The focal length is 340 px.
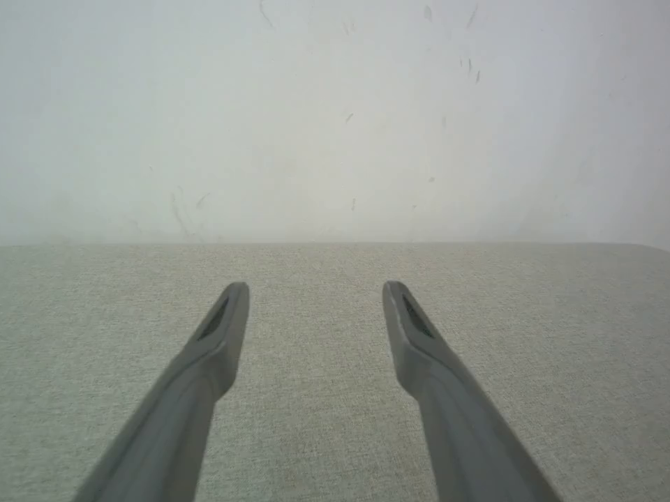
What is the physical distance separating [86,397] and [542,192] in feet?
2.29

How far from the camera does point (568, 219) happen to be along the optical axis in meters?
0.67

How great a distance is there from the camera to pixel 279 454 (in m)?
0.17

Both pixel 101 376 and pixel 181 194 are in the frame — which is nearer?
pixel 101 376

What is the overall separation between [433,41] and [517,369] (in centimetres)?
41.8

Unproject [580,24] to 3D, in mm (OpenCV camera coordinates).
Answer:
(356, -330, 478)

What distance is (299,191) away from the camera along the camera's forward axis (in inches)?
20.26

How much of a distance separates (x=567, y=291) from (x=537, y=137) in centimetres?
35.0

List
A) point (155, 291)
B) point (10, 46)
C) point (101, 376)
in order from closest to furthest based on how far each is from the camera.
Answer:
point (101, 376), point (155, 291), point (10, 46)

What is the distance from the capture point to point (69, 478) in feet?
0.51

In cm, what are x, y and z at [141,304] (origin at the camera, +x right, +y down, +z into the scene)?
(-14.9, 4.1, 26.0)

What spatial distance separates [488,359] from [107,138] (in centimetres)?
48.5

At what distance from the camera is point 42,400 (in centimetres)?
18.7

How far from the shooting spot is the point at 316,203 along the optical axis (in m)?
0.53

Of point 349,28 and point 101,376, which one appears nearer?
point 101,376

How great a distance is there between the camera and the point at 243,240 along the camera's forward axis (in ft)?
1.75

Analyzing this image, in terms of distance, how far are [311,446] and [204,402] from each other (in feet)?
0.41

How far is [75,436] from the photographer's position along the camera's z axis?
17.2 cm

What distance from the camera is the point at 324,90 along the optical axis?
45.0 centimetres

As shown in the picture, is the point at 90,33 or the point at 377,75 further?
the point at 377,75

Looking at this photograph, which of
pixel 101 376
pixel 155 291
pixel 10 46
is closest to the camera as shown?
pixel 101 376

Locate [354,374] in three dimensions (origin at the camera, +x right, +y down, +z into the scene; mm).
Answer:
(12, 78, 219)

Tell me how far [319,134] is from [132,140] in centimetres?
24.4
